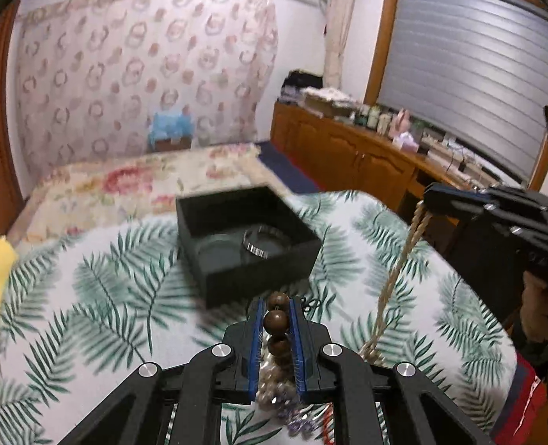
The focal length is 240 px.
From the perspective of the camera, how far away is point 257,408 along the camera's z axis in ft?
0.488

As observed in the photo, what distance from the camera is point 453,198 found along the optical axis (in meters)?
0.127

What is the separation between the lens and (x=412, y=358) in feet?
0.647

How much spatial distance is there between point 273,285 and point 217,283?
7.0 cm

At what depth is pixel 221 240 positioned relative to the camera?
0.999 feet

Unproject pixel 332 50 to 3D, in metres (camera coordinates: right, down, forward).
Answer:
(0.516, -1.563, 1.714)

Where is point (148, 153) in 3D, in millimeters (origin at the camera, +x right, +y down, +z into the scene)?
(-1046, -597, 1755)

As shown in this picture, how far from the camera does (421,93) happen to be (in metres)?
1.353

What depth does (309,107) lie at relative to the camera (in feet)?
5.918

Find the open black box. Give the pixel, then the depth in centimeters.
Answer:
[246, 243], 27.8 centimeters

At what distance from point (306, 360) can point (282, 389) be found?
0.108 m

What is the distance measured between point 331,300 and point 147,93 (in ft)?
6.683

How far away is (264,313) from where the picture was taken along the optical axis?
0.367 feet

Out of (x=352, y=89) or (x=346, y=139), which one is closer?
(x=346, y=139)

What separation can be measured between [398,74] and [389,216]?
5.730ft

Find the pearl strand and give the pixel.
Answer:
(398, 268)

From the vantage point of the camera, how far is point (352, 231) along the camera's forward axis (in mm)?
371

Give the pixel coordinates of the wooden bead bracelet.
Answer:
(278,322)

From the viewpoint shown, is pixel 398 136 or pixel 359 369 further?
pixel 398 136

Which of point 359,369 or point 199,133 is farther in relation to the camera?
point 199,133
